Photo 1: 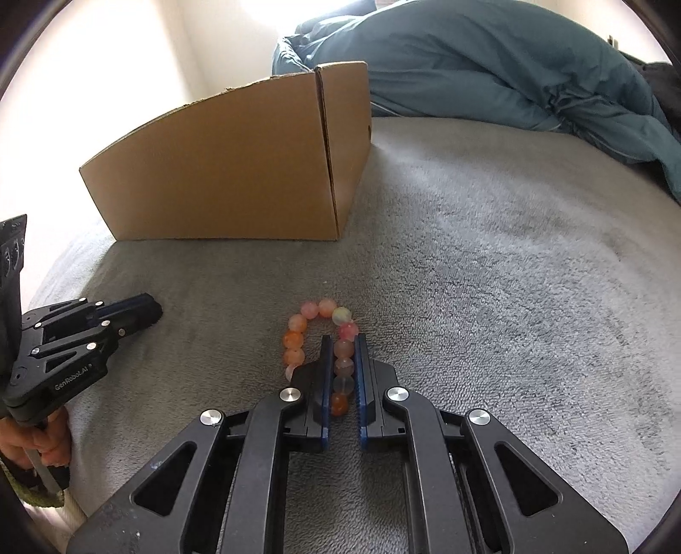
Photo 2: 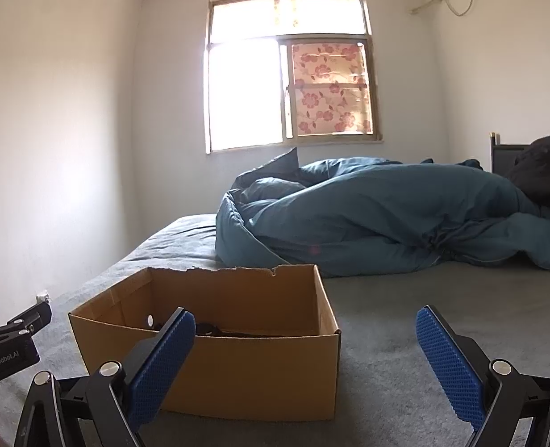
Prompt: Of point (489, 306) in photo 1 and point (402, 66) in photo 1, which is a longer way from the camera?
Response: point (402, 66) in photo 1

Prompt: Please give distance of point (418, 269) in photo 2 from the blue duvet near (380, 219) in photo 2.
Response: 18.1 centimetres

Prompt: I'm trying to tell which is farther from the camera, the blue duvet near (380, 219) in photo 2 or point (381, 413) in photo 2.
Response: the blue duvet near (380, 219) in photo 2

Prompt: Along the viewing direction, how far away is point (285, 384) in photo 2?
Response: 21.4 centimetres

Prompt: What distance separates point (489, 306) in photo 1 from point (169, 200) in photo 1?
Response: 23.6 centimetres

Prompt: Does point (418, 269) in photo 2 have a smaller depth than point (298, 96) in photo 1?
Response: nope

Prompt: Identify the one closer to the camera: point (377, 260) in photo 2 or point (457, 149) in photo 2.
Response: point (377, 260) in photo 2

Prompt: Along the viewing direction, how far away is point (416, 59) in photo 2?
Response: 183.1 centimetres

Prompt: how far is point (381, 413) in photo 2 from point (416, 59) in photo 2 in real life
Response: 254.4 centimetres

